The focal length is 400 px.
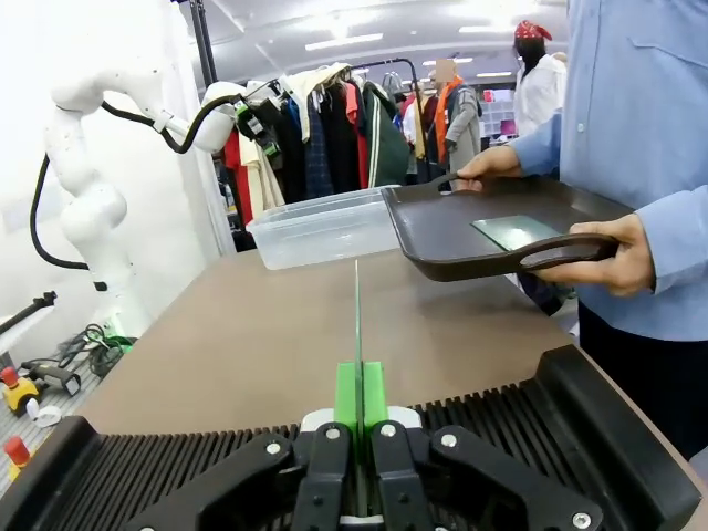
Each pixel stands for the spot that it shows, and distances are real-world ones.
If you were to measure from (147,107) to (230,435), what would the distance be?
84.1 cm

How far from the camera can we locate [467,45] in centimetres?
602.7

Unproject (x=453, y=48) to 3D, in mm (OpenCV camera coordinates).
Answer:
(1723, -3942, 6073)

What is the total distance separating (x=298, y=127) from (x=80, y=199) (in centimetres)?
132.8

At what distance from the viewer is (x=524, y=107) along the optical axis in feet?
6.908

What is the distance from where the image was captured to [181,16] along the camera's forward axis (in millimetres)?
1920

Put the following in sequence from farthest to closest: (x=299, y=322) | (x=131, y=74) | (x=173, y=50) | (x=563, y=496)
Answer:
(x=173, y=50) → (x=131, y=74) → (x=299, y=322) → (x=563, y=496)

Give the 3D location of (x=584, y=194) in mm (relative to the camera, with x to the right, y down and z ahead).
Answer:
(315, -109, 476)

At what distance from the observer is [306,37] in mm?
4447

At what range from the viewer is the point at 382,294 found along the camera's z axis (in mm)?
593

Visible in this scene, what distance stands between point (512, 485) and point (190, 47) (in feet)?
8.836

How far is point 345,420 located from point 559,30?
6.188 metres

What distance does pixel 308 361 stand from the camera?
44.9cm

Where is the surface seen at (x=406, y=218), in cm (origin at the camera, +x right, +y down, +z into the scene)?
(7.9, -8.3, 59.7)

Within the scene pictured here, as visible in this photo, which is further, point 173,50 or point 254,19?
point 254,19

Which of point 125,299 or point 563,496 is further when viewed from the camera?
point 125,299

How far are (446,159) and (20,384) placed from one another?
3.243m

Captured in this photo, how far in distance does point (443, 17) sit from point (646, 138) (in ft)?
17.107

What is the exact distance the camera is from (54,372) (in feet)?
2.358

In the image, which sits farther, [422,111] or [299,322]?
[422,111]

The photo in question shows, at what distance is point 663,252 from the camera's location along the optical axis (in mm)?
275

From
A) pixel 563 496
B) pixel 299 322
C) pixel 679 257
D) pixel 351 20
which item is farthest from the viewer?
pixel 351 20

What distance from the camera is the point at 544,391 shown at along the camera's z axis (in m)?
0.281
